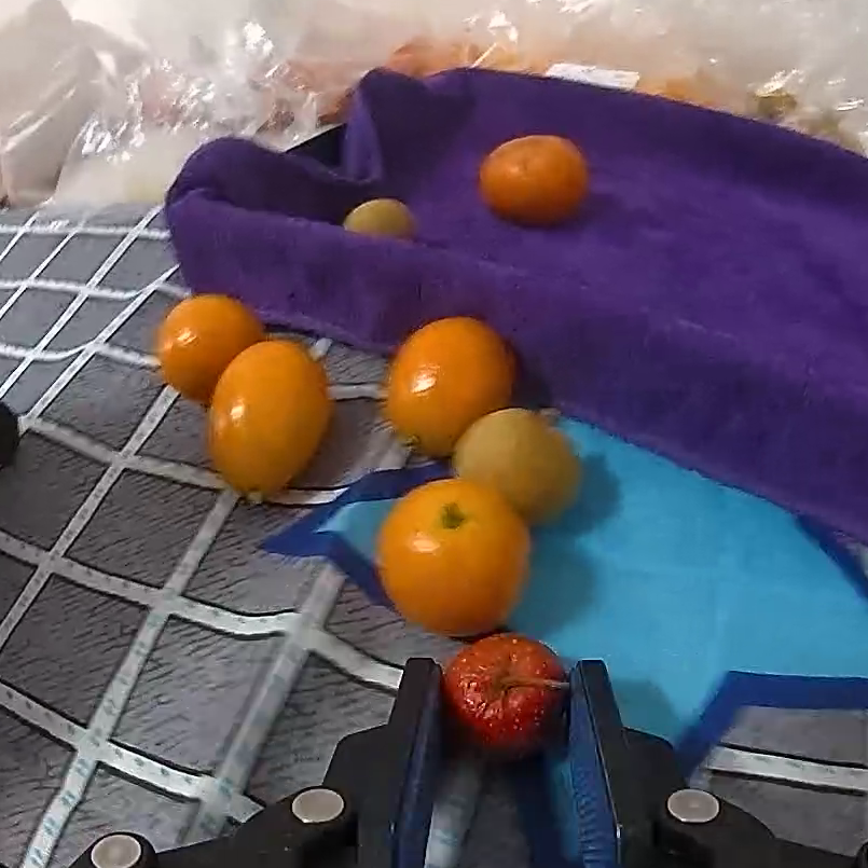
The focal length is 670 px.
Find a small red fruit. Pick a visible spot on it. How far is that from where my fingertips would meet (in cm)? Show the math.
Where the fingertips would meet: at (510, 693), depth ≈ 12.9 cm
Small red fruit: at (506, 684), depth ≈ 11.0 cm
Ahead = object depth − fingertip depth = 11.0 − 12.9 = -1.9 cm
Right of the fingertips ≈ -0.1 cm
Down from the fingertips ≈ -0.7 cm
Distance = √(ahead² + right² + down²) = √((-1.9)² + (-0.1)² + (-0.7)²) = 2.0 cm
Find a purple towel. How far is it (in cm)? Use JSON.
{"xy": [740, 300], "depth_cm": 21.3}
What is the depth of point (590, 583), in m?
0.148
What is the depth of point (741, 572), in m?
0.149
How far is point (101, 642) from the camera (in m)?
0.133
